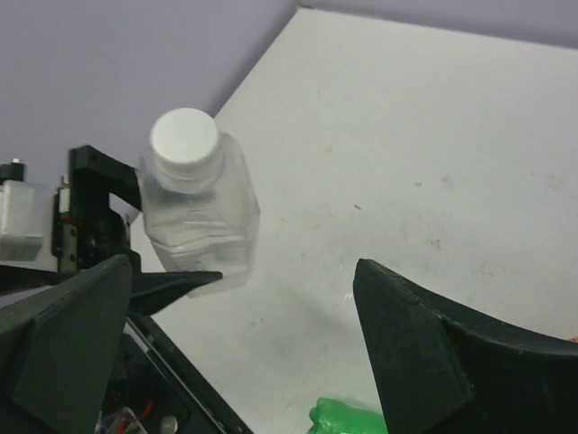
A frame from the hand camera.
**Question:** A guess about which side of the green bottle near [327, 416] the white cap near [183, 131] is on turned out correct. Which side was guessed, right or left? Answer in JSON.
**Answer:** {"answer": "left"}

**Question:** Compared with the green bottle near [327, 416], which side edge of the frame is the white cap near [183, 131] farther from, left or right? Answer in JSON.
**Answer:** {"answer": "right"}

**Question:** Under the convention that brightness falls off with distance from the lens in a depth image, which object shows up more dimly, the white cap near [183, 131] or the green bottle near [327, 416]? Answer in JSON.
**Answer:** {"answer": "the green bottle"}

